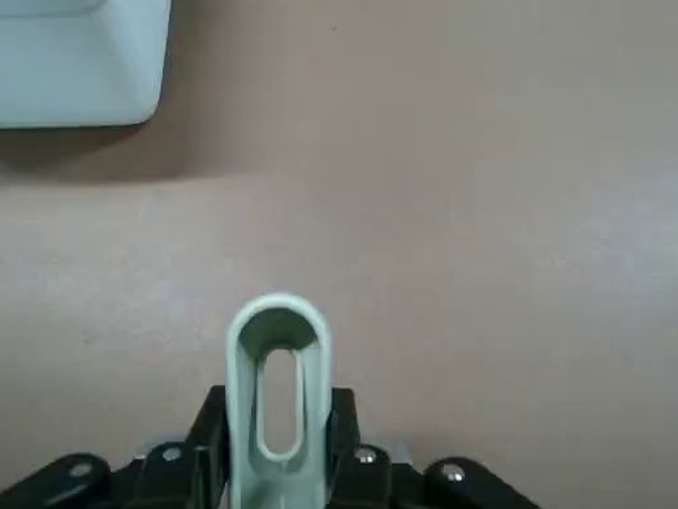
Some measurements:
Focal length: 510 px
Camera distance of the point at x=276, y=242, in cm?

It's roughly 27.5 cm from the lens.

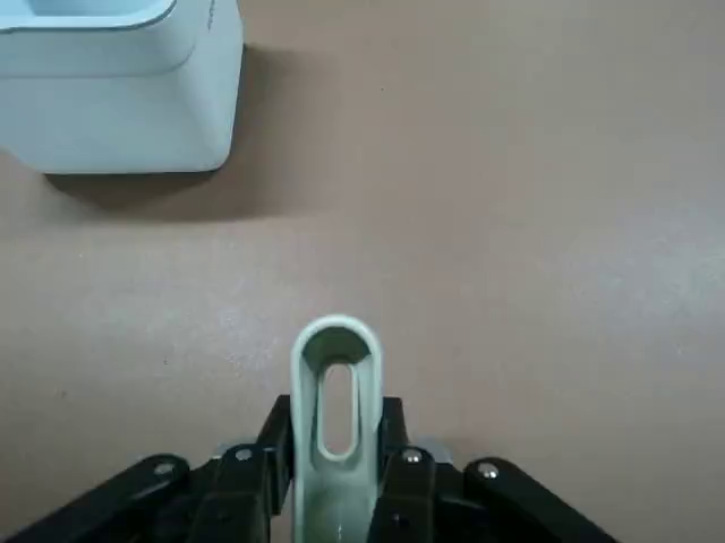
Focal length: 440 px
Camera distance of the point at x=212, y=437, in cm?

It's roughly 23.7 cm from the lens.

